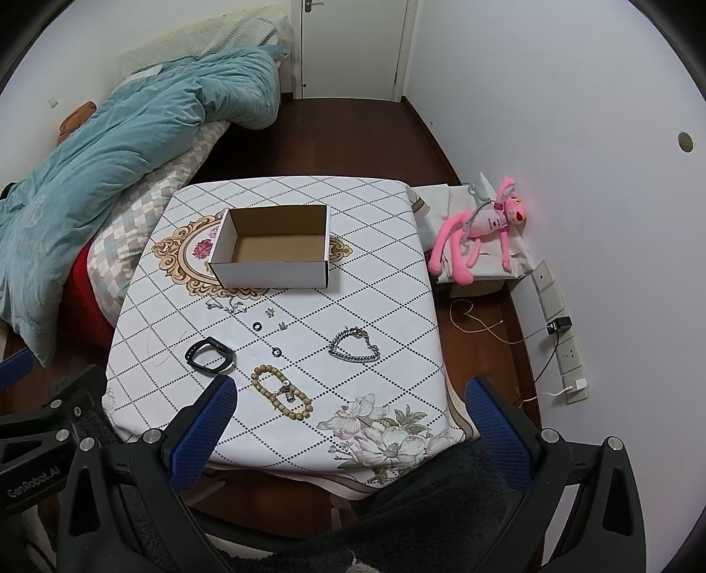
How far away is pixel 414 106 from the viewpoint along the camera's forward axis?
1.677 meters

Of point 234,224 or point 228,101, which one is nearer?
point 234,224

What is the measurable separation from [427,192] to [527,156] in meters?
0.403

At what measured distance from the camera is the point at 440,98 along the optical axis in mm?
1235

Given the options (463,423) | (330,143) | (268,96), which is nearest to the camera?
(463,423)

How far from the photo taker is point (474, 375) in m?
0.814

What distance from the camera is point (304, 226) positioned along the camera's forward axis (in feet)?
1.529

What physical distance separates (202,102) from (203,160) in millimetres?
211

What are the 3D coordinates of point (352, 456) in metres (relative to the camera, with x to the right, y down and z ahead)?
(0.002, 0.202, 0.309)

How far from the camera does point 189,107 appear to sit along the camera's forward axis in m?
0.533

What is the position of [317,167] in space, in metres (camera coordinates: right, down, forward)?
(-0.181, -0.701, 1.313)

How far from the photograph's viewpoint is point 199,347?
35.8 centimetres

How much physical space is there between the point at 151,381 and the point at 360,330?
344mm

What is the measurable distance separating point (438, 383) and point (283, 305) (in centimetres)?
25.9

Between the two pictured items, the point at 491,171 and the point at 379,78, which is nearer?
the point at 491,171

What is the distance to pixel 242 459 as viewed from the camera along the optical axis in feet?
0.976

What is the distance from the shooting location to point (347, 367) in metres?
0.371

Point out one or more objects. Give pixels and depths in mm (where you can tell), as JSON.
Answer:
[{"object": "patterned table", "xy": [388, 318], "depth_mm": 414}, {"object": "black watch", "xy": [208, 355], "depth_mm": 361}, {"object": "thin silver chain", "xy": [226, 303]}, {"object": "blue quilt", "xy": [110, 131]}, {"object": "silver chain bracelet", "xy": [354, 345]}, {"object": "pink plush toy", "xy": [481, 226], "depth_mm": 815}]
